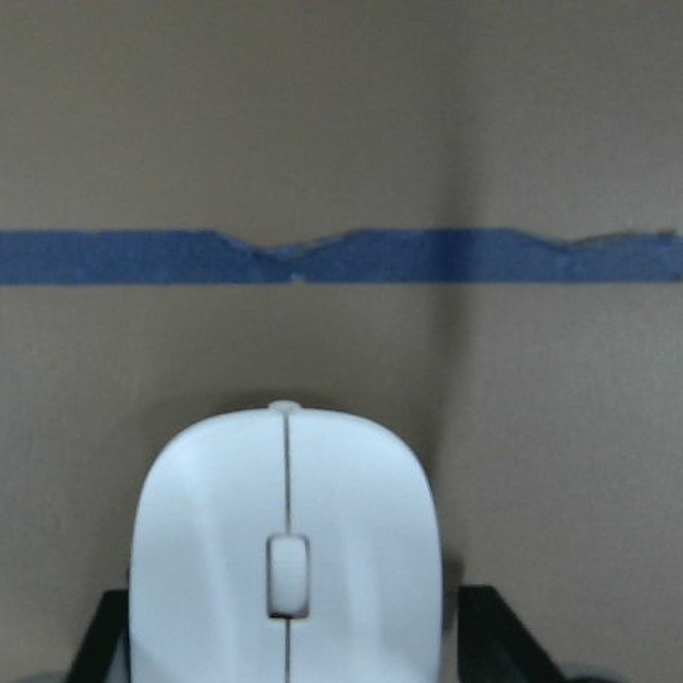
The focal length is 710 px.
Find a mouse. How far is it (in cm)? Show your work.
Pixel: (287, 592)
Opposite edges: (131, 564), (440, 564)
Span in pixels = 440 − 131 = 309 px
Real span ≈ 5.5 cm
Depth = focal length × real span / span in pixels = 710 × 5.5 / 309 = 12.6 cm
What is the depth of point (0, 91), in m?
0.120
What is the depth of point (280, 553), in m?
0.124
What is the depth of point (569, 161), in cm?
12.4
